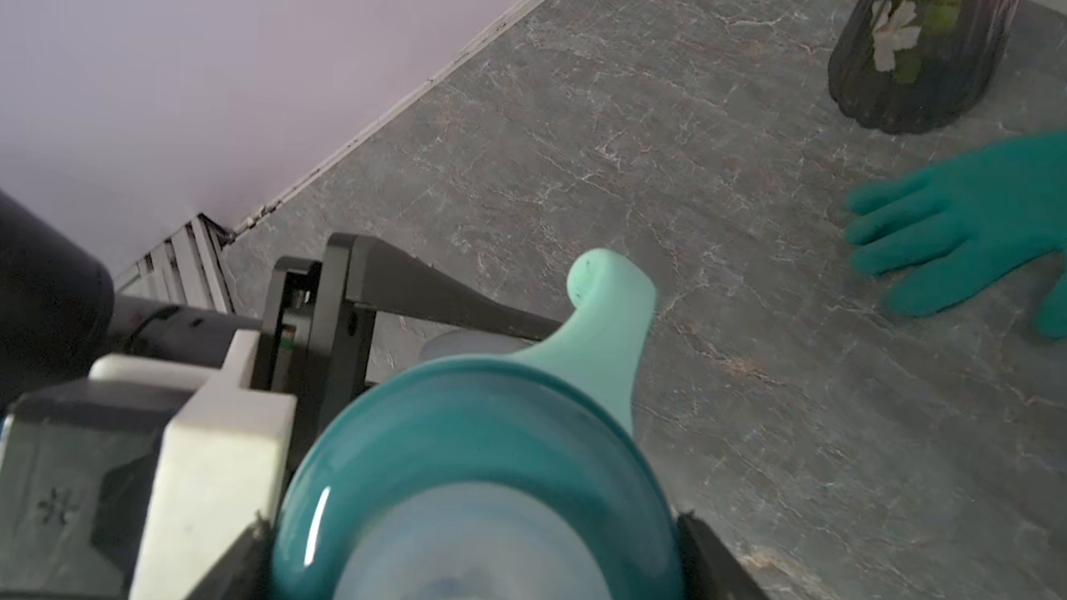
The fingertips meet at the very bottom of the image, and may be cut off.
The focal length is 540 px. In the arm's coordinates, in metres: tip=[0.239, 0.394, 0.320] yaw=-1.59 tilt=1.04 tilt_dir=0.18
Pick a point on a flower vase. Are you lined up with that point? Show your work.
Flower vase: pixel (921, 44)
Where the gripper would land, going straight down: (470, 559)
Gap right in the image: about 0.239 m
Gap up in the image: about 0.292 m
Image right, in the arm's axes = (cos(yaw), sin(yaw)) = (cos(-1.59), sin(-1.59)) = (-0.019, -1.000)
Image up, in the arm's axes = (-sin(yaw), cos(yaw)) = (1.000, -0.019)
Move = gap right * image right + gap up * image up = 0.239 * (-0.019, -1.000) + 0.292 * (1.000, -0.019) = (0.287, -0.245) m
New position = tip + move = (0.239, 0.394) + (0.287, -0.245) = (0.526, 0.149) m
Distance to move = sqrt(0.287^2 + (-0.245)^2) = 0.377 m
Lined up (within 0.02 m)? 0.377 >= 0.02, so no
